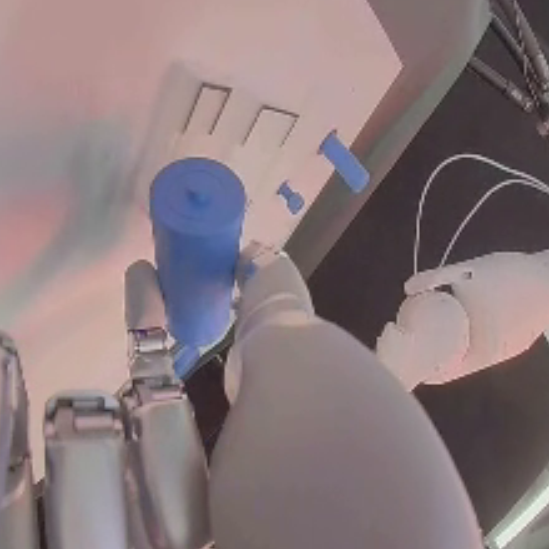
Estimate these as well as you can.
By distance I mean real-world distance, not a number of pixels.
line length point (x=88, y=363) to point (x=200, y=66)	6.6 in.
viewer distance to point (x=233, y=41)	5.1 in.
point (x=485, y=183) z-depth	27.1 in.
